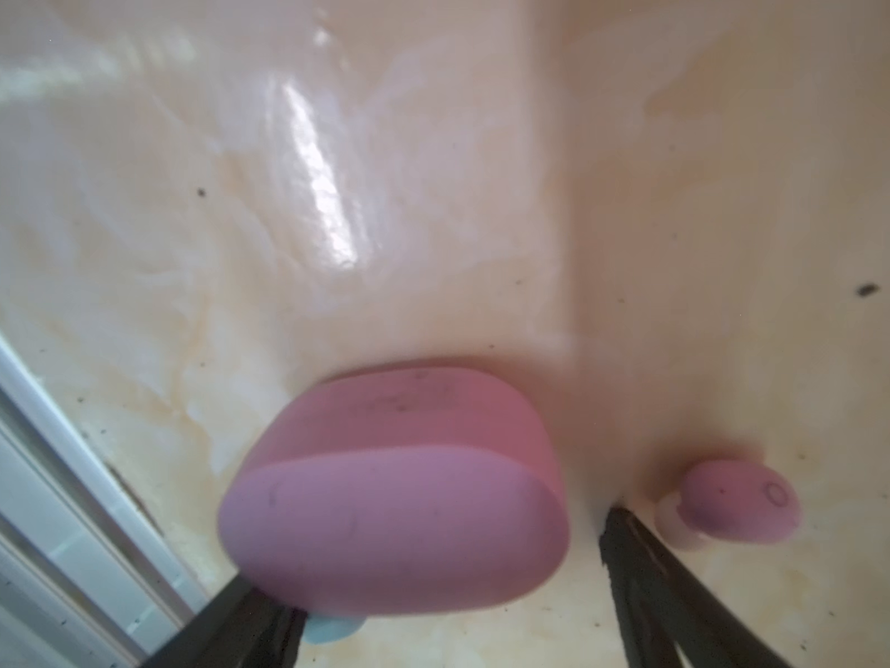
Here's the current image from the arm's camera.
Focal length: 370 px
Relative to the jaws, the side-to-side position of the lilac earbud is 5.7 centimetres to the right.
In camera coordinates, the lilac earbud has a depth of 7.7 centimetres.
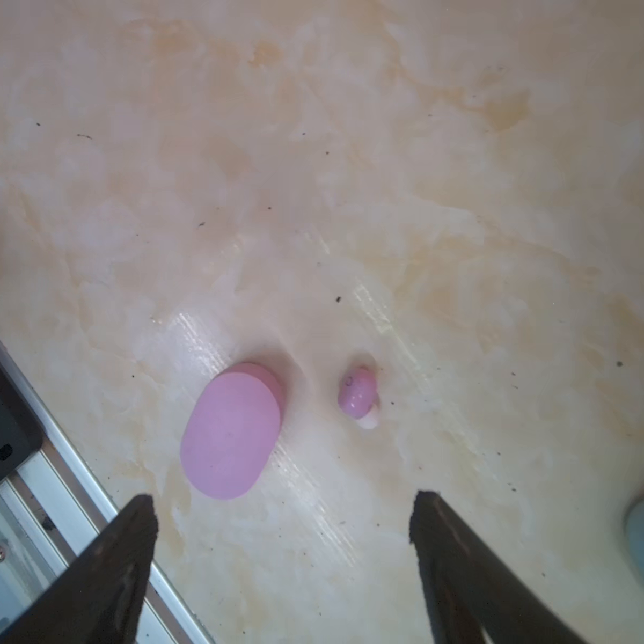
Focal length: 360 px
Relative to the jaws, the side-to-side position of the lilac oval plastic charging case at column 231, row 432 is 2.4 centimetres to the left.
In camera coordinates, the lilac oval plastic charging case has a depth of 16.5 centimetres.
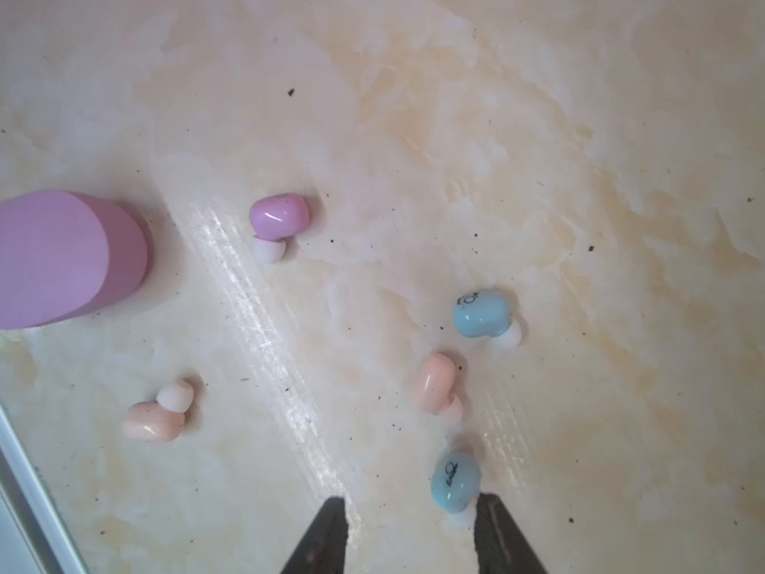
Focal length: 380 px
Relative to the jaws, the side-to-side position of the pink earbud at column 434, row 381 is 1.0 centimetres to the right.
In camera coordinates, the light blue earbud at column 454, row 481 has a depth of 14.5 centimetres.
